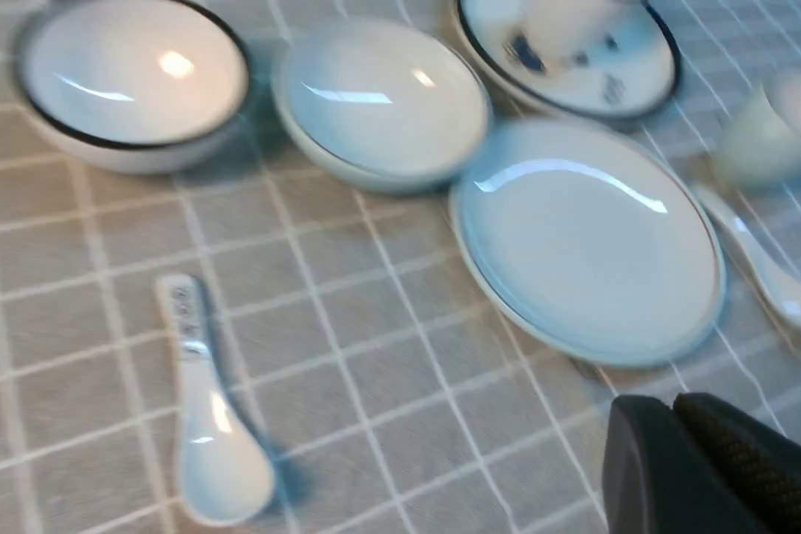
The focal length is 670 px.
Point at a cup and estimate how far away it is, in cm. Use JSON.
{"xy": [789, 128], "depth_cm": 43.0}
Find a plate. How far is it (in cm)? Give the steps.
Pixel: (588, 242)
Endpoints: (474, 162), (710, 328)
Apparent size = √((710 - 474)² + (328 - 162)²) = 289 px
True size ≈ 17.3 cm
Distance = focal length × true size / apparent size = 670 × 17.3 / 289 = 40.1 cm
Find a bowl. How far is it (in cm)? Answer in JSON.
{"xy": [133, 80], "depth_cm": 37.1}
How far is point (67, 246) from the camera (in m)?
0.334
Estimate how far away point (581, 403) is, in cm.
37.0
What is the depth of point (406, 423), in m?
0.337
